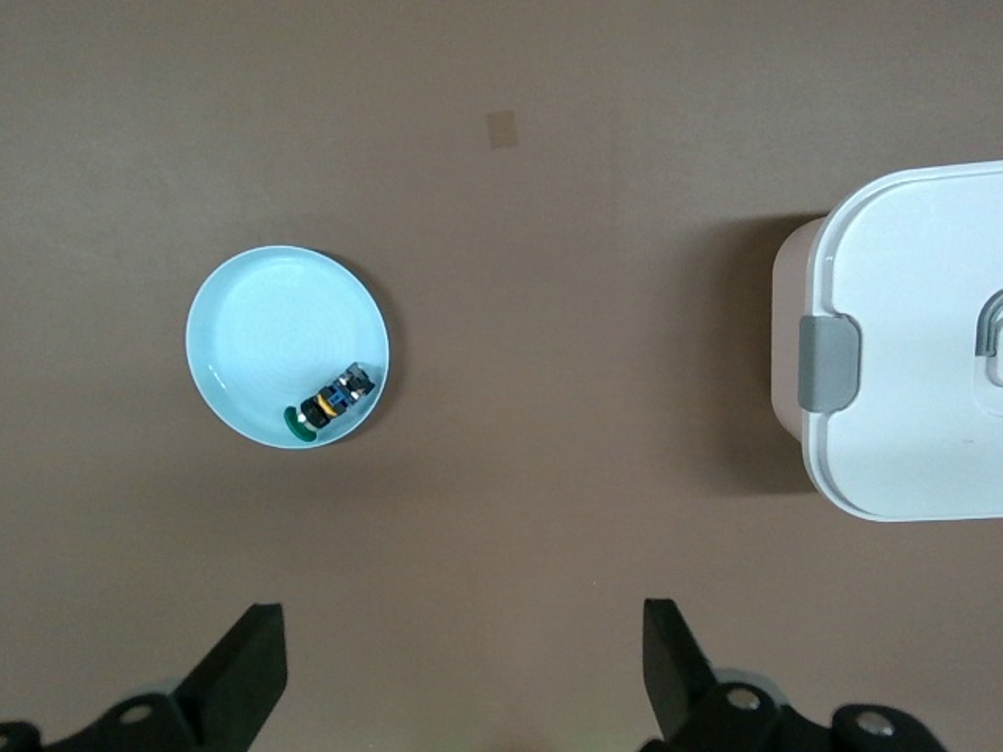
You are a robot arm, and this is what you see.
Of the two, the box at x=903, y=362 and the green-capped switch at x=336, y=403, which one is farther back?
=> the green-capped switch
Estimate the blue plate at x=251, y=337's real width, not how big it looks in the image. (Unit: mm)
=> 188 mm
Quick one: depth of the blue plate at x=251, y=337, in mm?
=> 562 mm
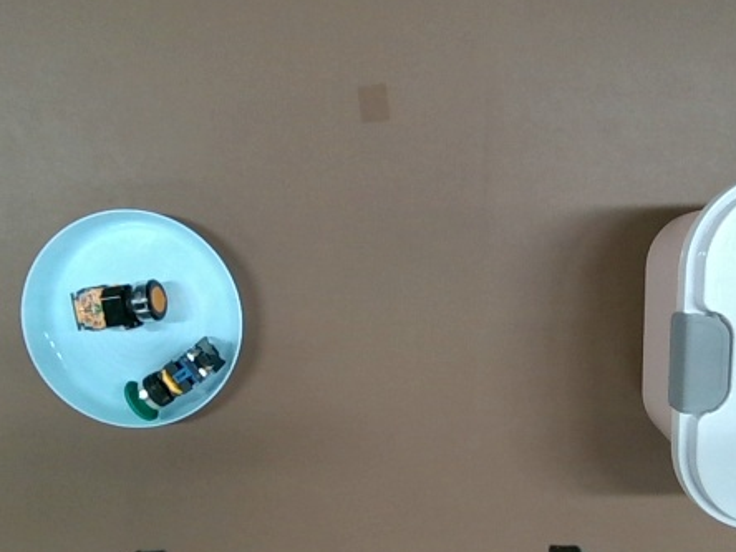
Estimate the plate at x=60, y=360's real width, not how big it looks in the image. (Unit: mm)
=> 188 mm
Quick one: depth of the orange switch at x=120, y=305, in mm?
=> 520 mm
